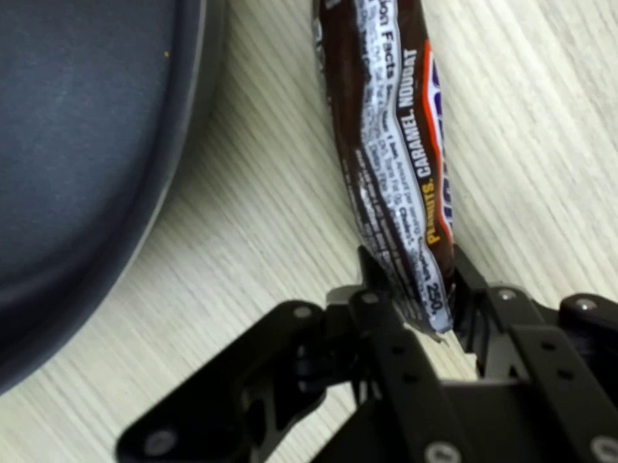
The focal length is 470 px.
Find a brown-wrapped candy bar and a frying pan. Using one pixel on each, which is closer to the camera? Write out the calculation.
Brown-wrapped candy bar: at (374, 52), depth ≈ 12.9 cm
Frying pan: at (73, 78), depth ≈ 16.3 cm
Compare the depths: 12.9 < 16.3
Closer to the camera: brown-wrapped candy bar
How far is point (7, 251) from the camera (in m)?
0.178
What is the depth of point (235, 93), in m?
0.164
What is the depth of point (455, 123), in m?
0.160
